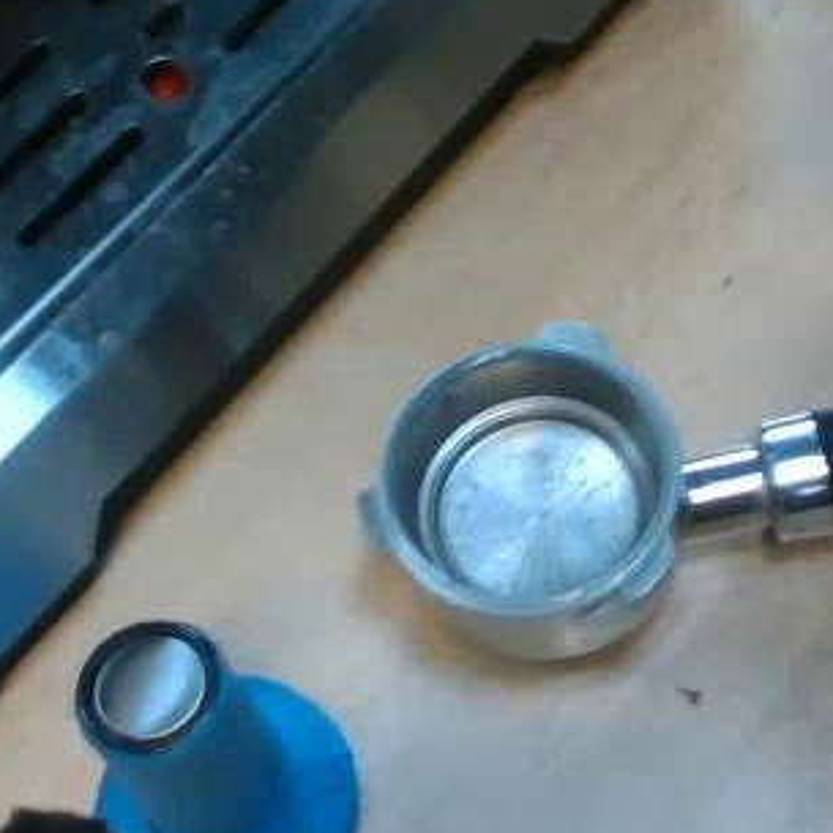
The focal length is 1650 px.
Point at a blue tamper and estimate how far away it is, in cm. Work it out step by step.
Position in the image: (230, 801)
Opposite edges: (98, 794), (348, 746)
Apparent size = sqrt((348 - 98)**2 + (794 - 746)**2) = 255 px
Physical size ~ 4.9 cm
Distance = focal length * physical size / apparent size = 1650 * 4.9 / 255 = 31.7 cm
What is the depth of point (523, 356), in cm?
32.9
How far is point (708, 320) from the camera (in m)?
0.38
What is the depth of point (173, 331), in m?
0.33
